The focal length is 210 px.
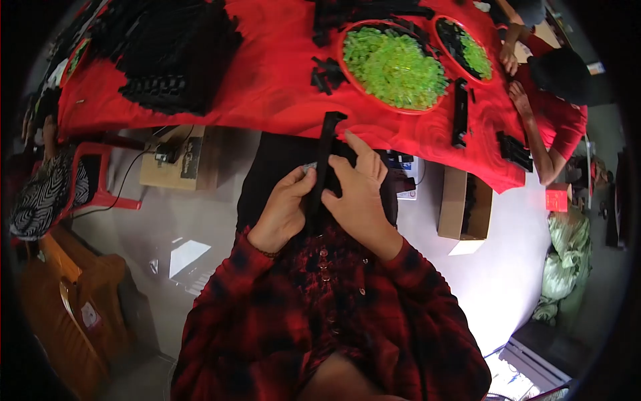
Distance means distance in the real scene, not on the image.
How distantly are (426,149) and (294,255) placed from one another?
1.134 feet

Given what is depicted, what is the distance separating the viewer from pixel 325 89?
0.357 m

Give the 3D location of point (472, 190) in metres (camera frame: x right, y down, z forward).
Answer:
(0.861, -0.048, 0.904)

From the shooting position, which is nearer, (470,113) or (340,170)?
(340,170)

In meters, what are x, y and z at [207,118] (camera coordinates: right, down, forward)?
(-0.228, -0.166, 0.357)

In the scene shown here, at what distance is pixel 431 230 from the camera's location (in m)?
0.873

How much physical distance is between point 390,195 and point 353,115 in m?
0.203

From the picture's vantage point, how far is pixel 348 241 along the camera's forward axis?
346 millimetres

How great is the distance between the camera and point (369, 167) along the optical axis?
0.275 m

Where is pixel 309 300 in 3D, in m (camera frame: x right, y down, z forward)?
(-0.012, 0.132, 0.247)

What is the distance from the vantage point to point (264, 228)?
0.296m

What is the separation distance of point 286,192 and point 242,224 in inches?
8.76

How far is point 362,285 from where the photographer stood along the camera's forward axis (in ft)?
0.875

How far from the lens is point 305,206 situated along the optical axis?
338 millimetres

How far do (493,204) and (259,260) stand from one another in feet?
3.692

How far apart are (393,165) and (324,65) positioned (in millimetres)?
541

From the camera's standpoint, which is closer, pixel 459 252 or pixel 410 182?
pixel 410 182

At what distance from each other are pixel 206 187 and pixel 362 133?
2.167ft

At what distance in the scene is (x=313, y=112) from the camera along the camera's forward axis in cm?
36.3

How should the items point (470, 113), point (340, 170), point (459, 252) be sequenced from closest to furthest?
point (340, 170) → point (470, 113) → point (459, 252)

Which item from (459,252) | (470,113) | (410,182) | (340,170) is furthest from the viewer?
(459,252)

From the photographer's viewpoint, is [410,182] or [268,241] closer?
[268,241]

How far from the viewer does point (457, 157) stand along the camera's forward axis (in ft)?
1.319
